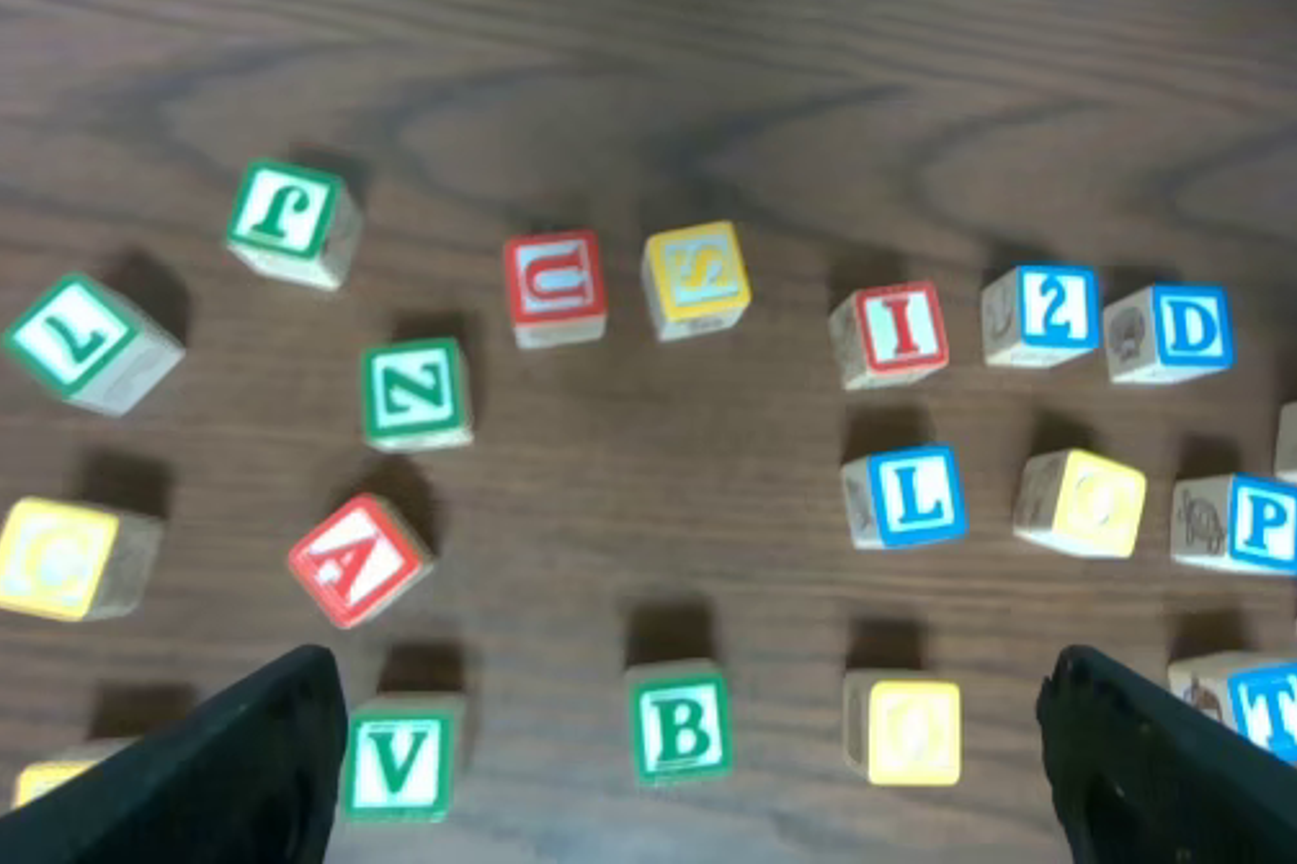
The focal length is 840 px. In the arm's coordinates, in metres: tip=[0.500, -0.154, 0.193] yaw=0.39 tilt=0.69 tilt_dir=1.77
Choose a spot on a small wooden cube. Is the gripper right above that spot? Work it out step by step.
Small wooden cube: pixel (88, 344)
Going straight down, the gripper lands at: (595, 621)
Offset right in the image ≈ -0.158 m
Offset up in the image ≈ 0.082 m
Image right, in the arm's axes = (cos(yaw), sin(yaw)) = (cos(0.39), sin(0.39)) = (0.925, 0.380)
Image up, in the arm's axes = (-sin(yaw), cos(yaw)) = (-0.380, 0.925)
Move = offset right × image right + offset up × image up = -0.158 × (0.925, 0.380) + 0.082 × (-0.380, 0.925) = (-0.177, 0.016) m
Target = tip + move = (0.500, -0.154) + (-0.177, 0.016) = (0.323, -0.138) m
Distance to move = √((-0.177)² + 0.016²) = 0.178 m
Lined up (within 0.02 m)? 0.178 ≥ 0.02, so no
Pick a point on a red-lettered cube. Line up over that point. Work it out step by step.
Red-lettered cube: pixel (362, 558)
Going straight down, the gripper lands at: (595, 621)
Offset right in the image ≈ -0.072 m
Offset up in the image ≈ 0.020 m
Image right, in the arm's axes = (cos(yaw), sin(yaw)) = (cos(0.39), sin(0.39)) = (0.925, 0.380)
Image up, in the arm's axes = (-sin(yaw), cos(yaw)) = (-0.380, 0.925)
Move = offset right × image right + offset up × image up = -0.072 × (0.925, 0.380) + 0.020 × (-0.380, 0.925) = (-0.074, -0.009) m
Target = tip + move = (0.500, -0.154) + (-0.074, -0.009) = (0.426, -0.163) m
Distance to move = √((-0.074)² + (-0.009)²) = 0.075 m
Already lined up (within 0.02 m)? 0.075 ≥ 0.02, so no
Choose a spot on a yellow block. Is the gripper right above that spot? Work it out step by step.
Yellow block: pixel (914, 705)
Going straight down, the gripper lands at: (595, 621)
Offset right in the image ≈ 0.099 m
Offset up in the image ≈ -0.025 m
Image right, in the arm's axes = (cos(yaw), sin(yaw)) = (cos(0.39), sin(0.39)) = (0.925, 0.380)
Image up, in the arm's axes = (-sin(yaw), cos(yaw)) = (-0.380, 0.925)
Move = offset right × image right + offset up × image up = 0.099 × (0.925, 0.380) + (-0.025) × (-0.380, 0.925) = (0.101, 0.014) m
Target = tip + move = (0.500, -0.154) + (0.101, 0.014) = (0.601, -0.140) m
Distance to move = √(0.101² + 0.014²) = 0.102 m
Lined up (within 0.02 m)? 0.102 ≥ 0.02, so no
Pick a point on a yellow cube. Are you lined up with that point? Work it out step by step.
Yellow cube: pixel (694, 279)
Going straight down, the gripper lands at: (595, 621)
Offset right in the image ≈ 0.028 m
Offset up in the image ≈ 0.112 m
Image right, in the arm's axes = (cos(yaw), sin(yaw)) = (cos(0.39), sin(0.39)) = (0.925, 0.380)
Image up, in the arm's axes = (-sin(yaw), cos(yaw)) = (-0.380, 0.925)
Move = offset right × image right + offset up × image up = 0.028 × (0.925, 0.380) + 0.112 × (-0.380, 0.925) = (-0.017, 0.114) m
Target = tip + move = (0.500, -0.154) + (-0.017, 0.114) = (0.483, -0.040) m
Distance to move = √((-0.017)² + 0.114²) = 0.115 m
Lined up (within 0.02 m)? 0.115 ≥ 0.02, so no
